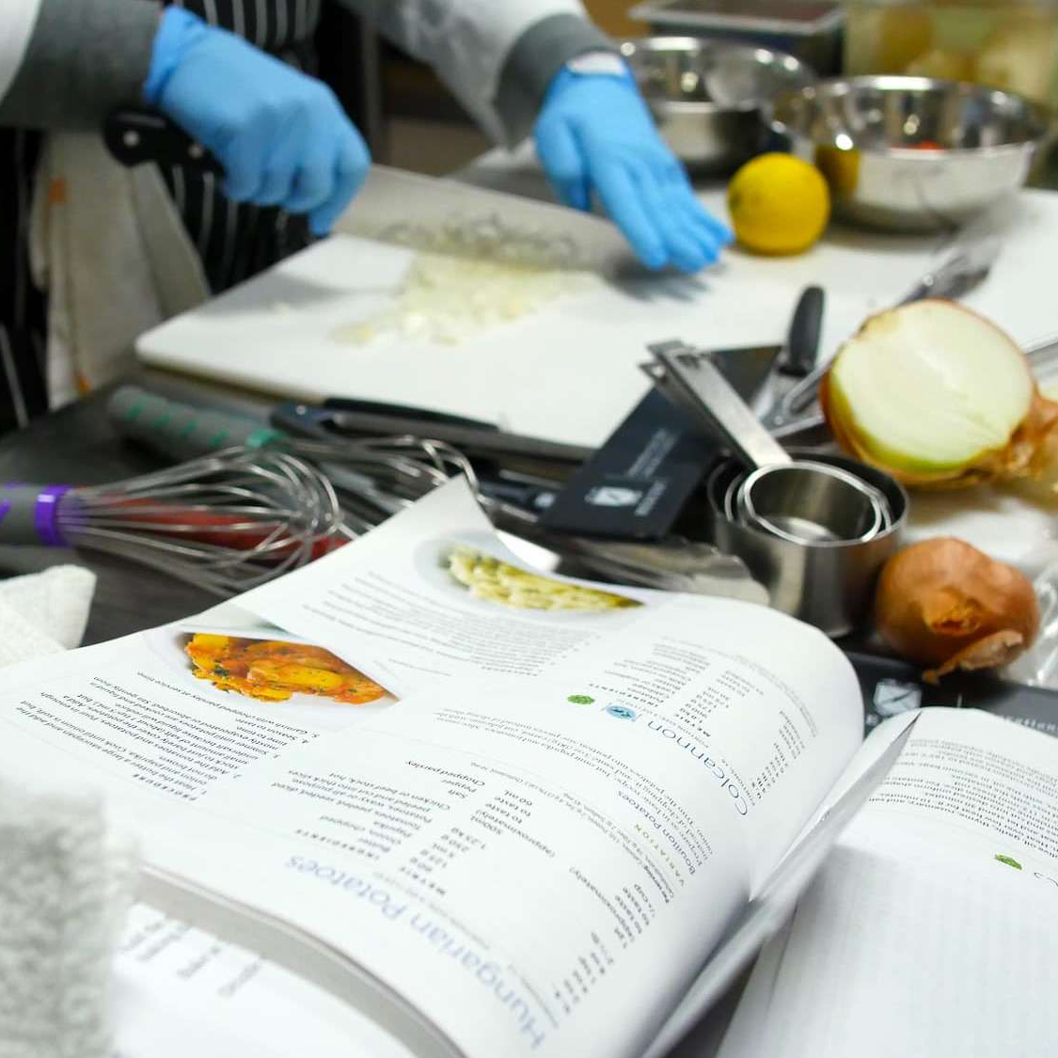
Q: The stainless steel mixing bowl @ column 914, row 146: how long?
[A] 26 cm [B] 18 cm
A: [B]
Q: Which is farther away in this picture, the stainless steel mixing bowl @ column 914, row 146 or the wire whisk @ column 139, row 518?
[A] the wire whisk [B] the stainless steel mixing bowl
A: [B]
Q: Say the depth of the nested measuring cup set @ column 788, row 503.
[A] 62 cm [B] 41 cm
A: [A]
